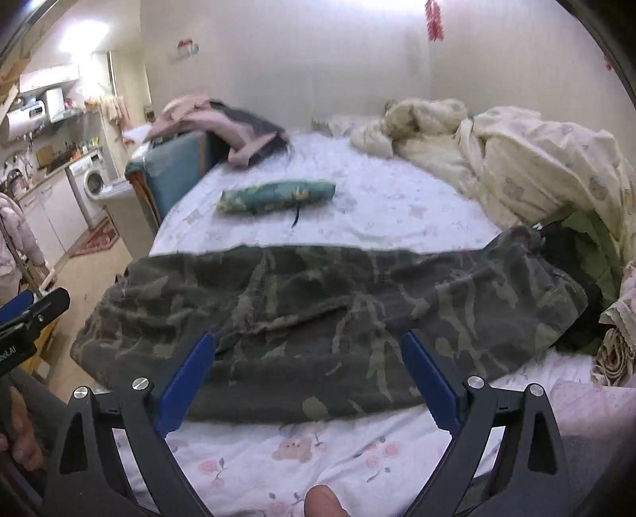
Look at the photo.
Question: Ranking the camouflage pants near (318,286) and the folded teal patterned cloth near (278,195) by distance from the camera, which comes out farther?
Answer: folded teal patterned cloth

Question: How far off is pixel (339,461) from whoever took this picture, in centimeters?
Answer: 19.3

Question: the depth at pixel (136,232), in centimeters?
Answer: 84.3

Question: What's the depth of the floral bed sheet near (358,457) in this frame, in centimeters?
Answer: 19.3

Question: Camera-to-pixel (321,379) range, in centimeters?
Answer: 26.9

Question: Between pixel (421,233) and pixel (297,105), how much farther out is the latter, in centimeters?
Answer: 94.0

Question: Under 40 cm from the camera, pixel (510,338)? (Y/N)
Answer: Y

